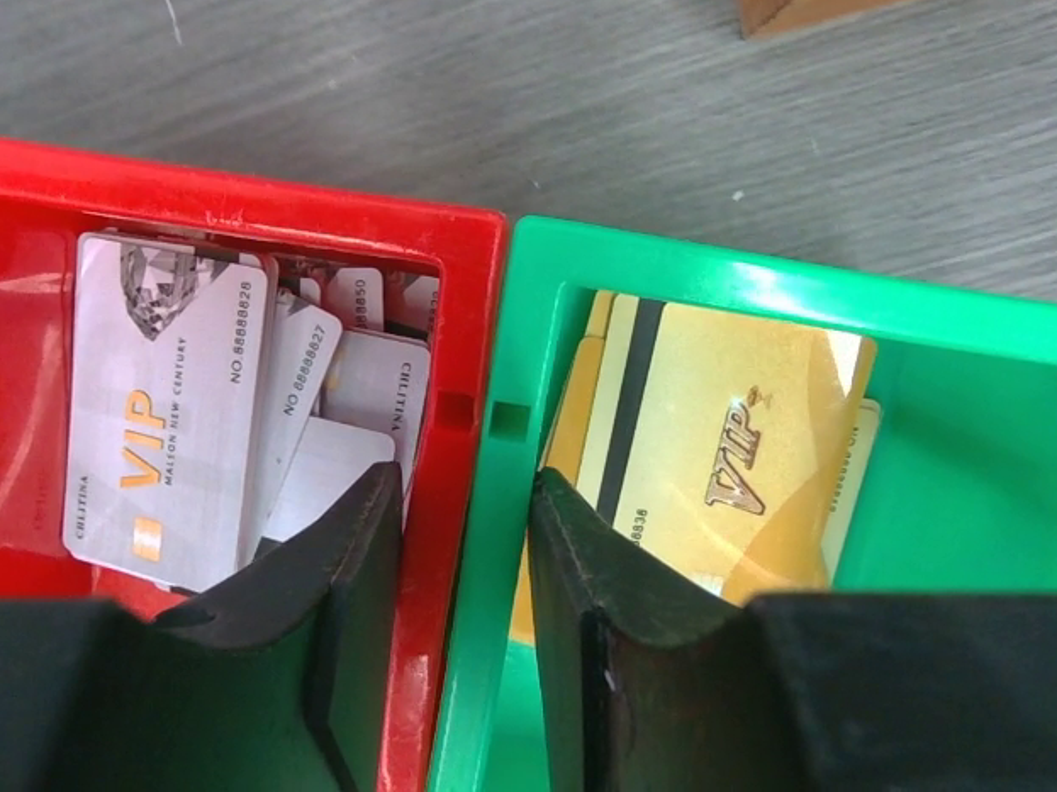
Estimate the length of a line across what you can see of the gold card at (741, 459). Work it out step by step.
Actual size ≈ 6.5 cm
Edges: (608, 436), (839, 476)
Size in the image = √((839 − 608)² + (476 − 436)²) = 234 px
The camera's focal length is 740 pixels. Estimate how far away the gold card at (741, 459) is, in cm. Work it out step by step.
Distance from the camera = focal length × actual size / size in the image = 740 × 6.5 / 234 = 20.6 cm
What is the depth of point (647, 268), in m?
0.122
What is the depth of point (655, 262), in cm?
12.2
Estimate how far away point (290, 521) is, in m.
0.192
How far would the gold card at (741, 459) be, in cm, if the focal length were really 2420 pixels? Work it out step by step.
Distance from the camera = focal length × actual size / size in the image = 2420 × 6.5 / 234 = 67.2 cm
